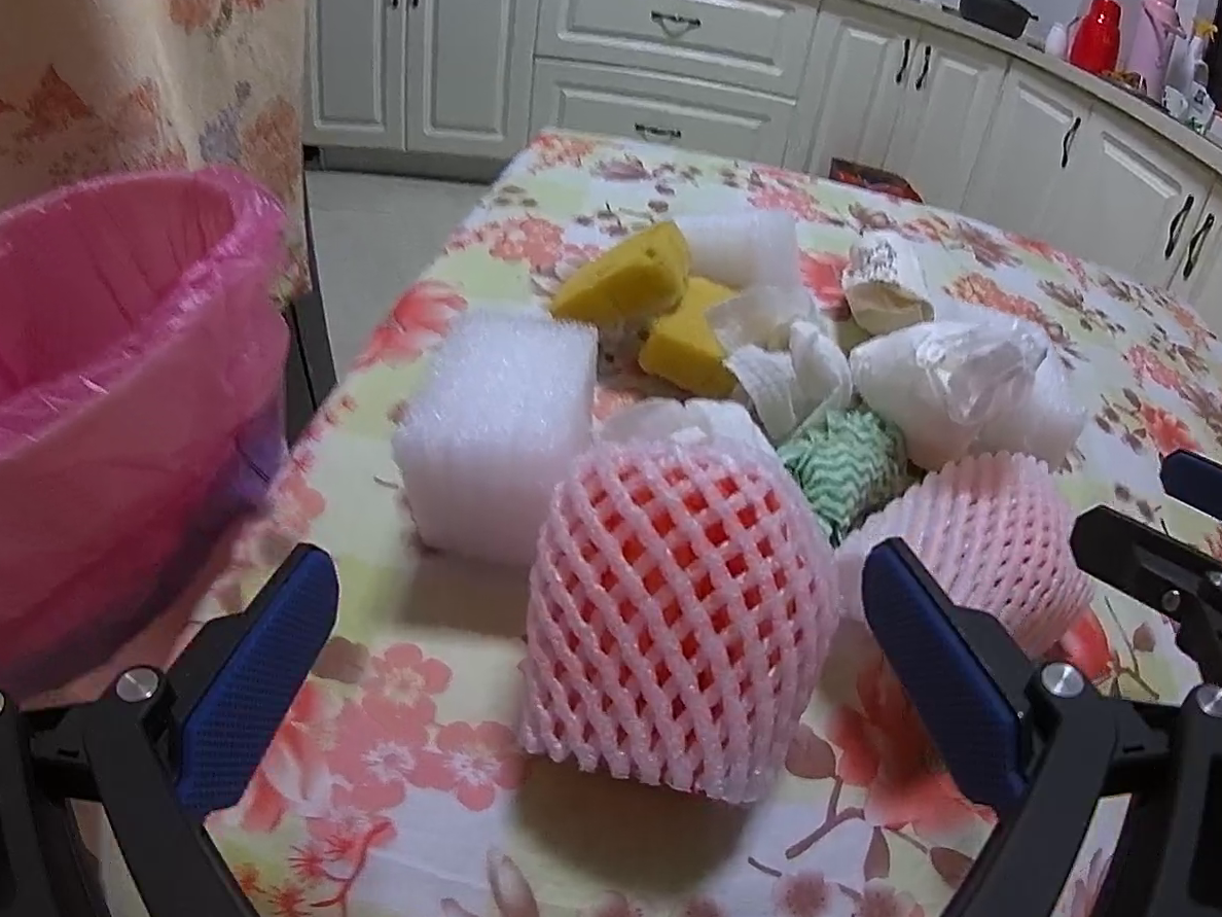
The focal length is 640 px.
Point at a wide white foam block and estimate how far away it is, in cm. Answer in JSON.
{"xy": [498, 421], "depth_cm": 18.1}
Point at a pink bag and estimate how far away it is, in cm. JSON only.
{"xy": [58, 416], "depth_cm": 13.3}
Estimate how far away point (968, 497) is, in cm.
17.8
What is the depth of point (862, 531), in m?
0.183
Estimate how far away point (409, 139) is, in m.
1.758
